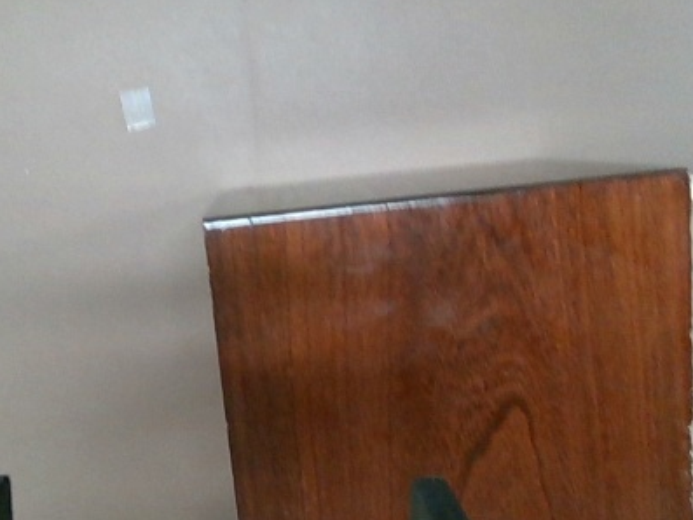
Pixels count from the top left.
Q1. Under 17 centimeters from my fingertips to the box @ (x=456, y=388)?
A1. Nope.

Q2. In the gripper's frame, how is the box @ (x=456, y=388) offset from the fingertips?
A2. Right by 12.0 centimeters / down by 3.7 centimeters / forward by 19.8 centimeters.

